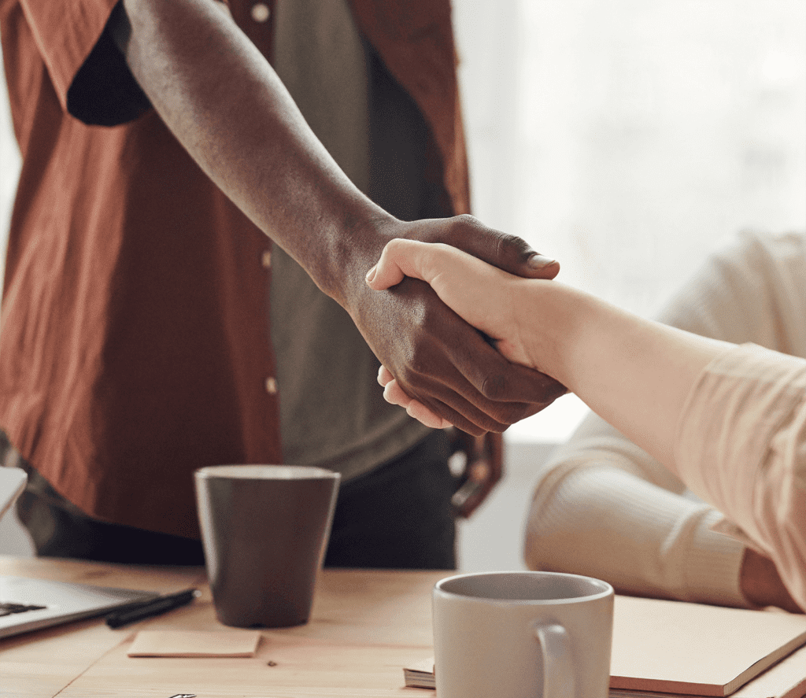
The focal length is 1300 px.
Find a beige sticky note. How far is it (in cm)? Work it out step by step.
Location: (194, 643)
Edge pixels: (131, 644), (259, 641)
Span in pixels = √((259 − 131)² + (644 − 641)²) = 128 px
Physical span ≈ 7.7 cm
Distance = focal length × physical span ÷ span in pixels = 1300 × 7.7 ÷ 128 = 78.2 cm
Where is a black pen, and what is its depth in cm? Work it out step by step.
Location: (149, 607)
Edge pixels: (106, 622), (198, 592)
Span in pixels = √((198 − 106)² + (622 − 592)²) = 97 px
Physical span ≈ 6.3 cm
Distance = focal length × physical span ÷ span in pixels = 1300 × 6.3 ÷ 97 = 84.4 cm
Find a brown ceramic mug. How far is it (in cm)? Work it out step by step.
Location: (264, 539)
Edge pixels: (260, 626), (269, 465)
Span in pixels = √((269 − 260)² + (626 − 465)²) = 161 px
Physical span ≈ 10.4 cm
Distance = focal length × physical span ÷ span in pixels = 1300 × 10.4 ÷ 161 = 84.0 cm
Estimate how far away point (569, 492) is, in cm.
124.9
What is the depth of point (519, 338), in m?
0.757
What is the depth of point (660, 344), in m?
0.648
